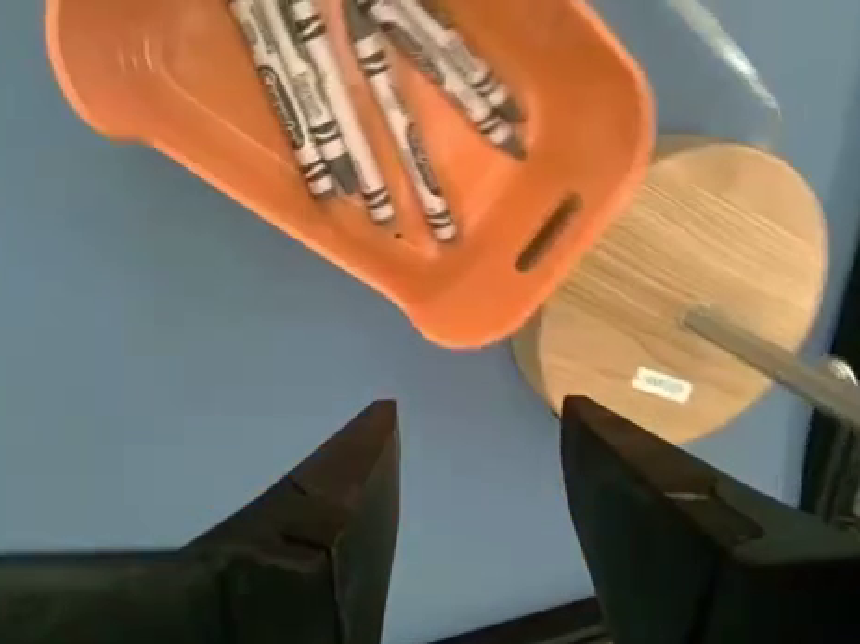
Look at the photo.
To push the crayon at (270, 71) off the nearer of the photo's left and right edges, which side of it do I poke, right or left?
=> Right.
Where would you grab the orange tray at (158, 84), its right or left side, to pull it in toward the middle of the image?
=> Right.
